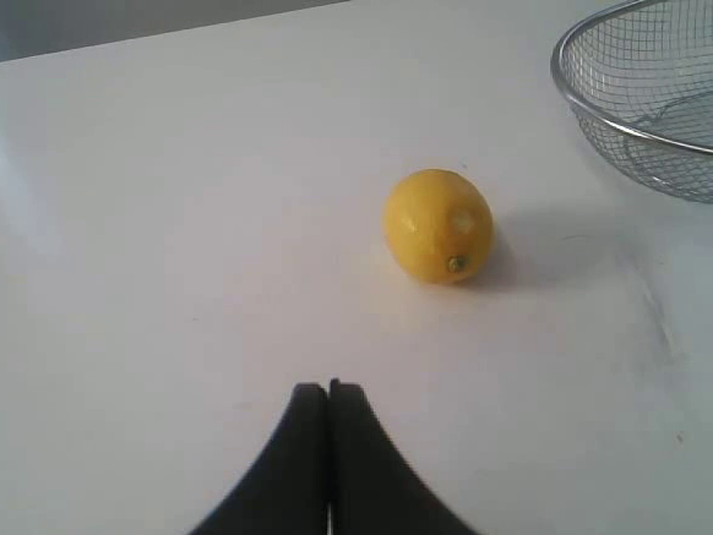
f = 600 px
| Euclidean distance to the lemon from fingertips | 179 millimetres. |
